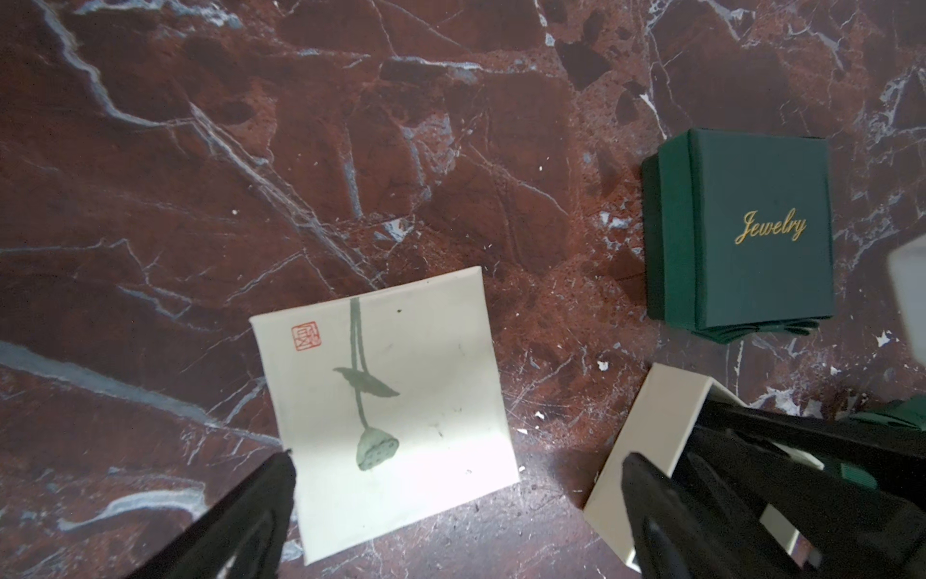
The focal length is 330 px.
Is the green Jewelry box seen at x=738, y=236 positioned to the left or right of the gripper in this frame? From what I can see, right.
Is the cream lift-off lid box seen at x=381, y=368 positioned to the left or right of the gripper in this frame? From what I can see, left.
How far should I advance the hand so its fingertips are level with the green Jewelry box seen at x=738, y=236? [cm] Still 8.0 cm.
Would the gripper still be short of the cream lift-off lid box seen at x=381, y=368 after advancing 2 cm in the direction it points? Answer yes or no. yes
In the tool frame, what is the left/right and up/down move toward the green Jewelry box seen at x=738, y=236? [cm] The gripper should go 12.6 cm to the right and 4.1 cm up.
